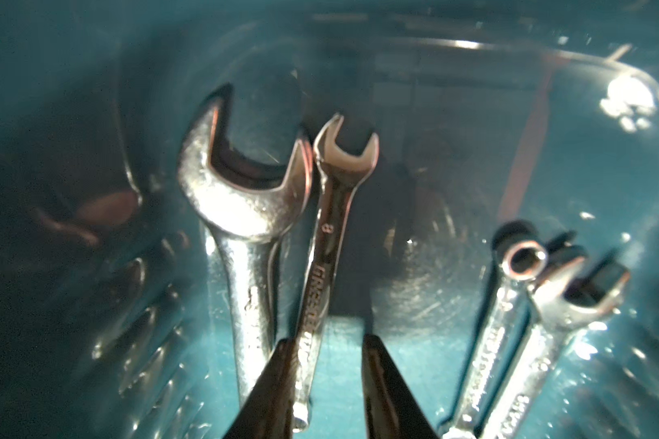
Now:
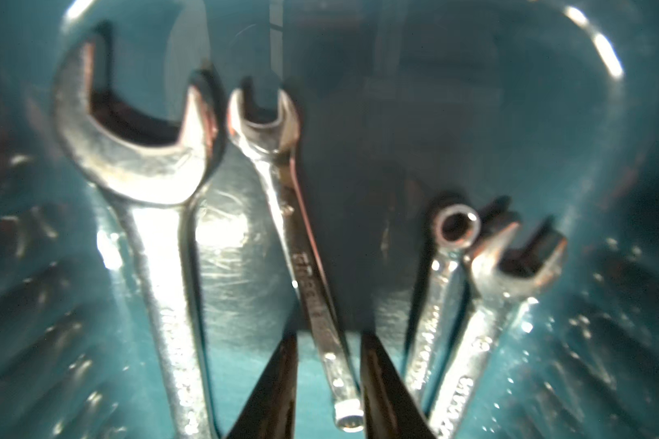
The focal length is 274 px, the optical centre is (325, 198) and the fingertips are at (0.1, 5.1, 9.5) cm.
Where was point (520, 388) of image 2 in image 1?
[577, 408]
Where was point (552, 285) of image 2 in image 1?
[614, 313]
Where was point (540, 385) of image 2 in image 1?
[596, 405]
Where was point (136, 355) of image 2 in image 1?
[217, 366]
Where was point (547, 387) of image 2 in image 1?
[604, 407]
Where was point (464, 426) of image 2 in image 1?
out of view
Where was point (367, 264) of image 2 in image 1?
[435, 288]
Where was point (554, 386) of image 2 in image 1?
[611, 406]
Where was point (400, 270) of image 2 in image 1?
[465, 294]
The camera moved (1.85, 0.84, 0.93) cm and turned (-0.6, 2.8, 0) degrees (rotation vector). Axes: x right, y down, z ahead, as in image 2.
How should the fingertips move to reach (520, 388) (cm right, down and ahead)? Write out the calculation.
Same point in image 1: (577, 408)
Lens distortion: small
Without the rotation = (577, 408) rotated by (0.6, -2.8, 0) degrees = (552, 395)
Parallax in x = 552 - 520 = 32 px
Pixels from centre = 552 - 325 = 227 px
Depth = (focal length × move right - pixels from centre × move ahead) / parallax = (274 × 1.85 - 227 × 0.93) / 32 = (506.9 - 211.11) / 32 = 295.79 / 32 = 9.2 cm
Right of the camera ≈ 6.6 cm
Down from the camera ≈ 6.0 cm
Offset = (right, down, depth) - fingertips = (6.6, 6.0, 9.2) - (0.1, 5.1, 9.5) = (6.5, 0.9, -0.3) cm
Between the fingers? no
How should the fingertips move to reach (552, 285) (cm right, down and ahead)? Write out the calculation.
Same point in image 1: (614, 313)
Lens distortion: small
Without the rotation = (614, 313) rotated by (0.6, -2.8, 0) degrees = (586, 304)
Parallax in x = 586 - 552 = 34 px
Pixels from centre = 586 - 325 = 261 px
Depth = (focal length × move right - pixels from centre × move ahead) / parallax = (274 × 1.85 - 261 × 0.93) / 34 = (506.9 - 242.73) / 34 = 264.17 / 34 = 7.8 cm
Right of the camera ≈ 6.5 cm
Down from the camera ≈ 2.3 cm
Offset = (right, down, depth) - fingertips = (6.5, 2.3, 7.8) - (0.1, 5.1, 9.5) = (6.4, -2.8, -1.7) cm
Between the fingers? no
